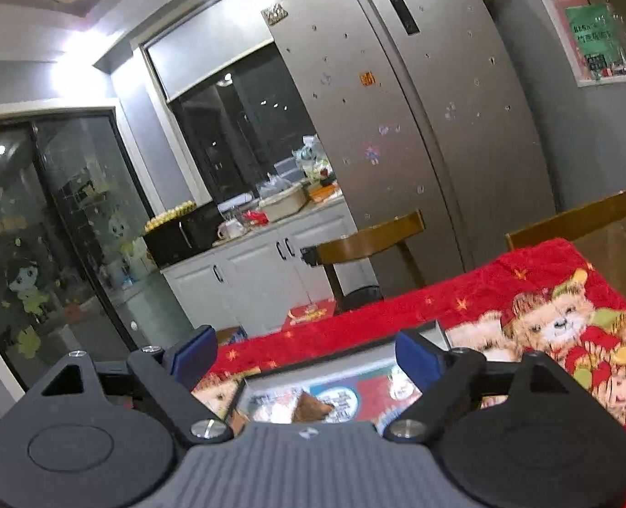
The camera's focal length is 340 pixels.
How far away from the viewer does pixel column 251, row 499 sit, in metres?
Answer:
0.040 m
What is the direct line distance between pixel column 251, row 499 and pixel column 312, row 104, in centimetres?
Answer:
139.6 cm
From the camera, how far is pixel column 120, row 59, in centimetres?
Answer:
203.2 cm
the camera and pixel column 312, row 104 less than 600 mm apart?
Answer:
No
